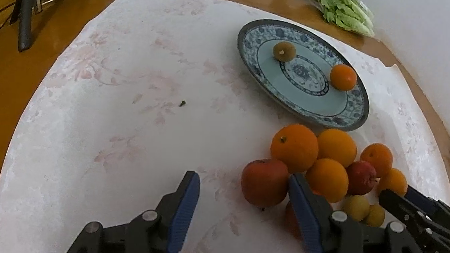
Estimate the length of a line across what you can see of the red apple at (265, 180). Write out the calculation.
Physical size ≈ 3.0 cm
Edge pixels: (265, 159), (265, 208)
Size in the image = 208 − 159 = 49 px
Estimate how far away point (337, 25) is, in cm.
41.9
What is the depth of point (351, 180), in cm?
14.8
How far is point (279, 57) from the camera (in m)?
0.21
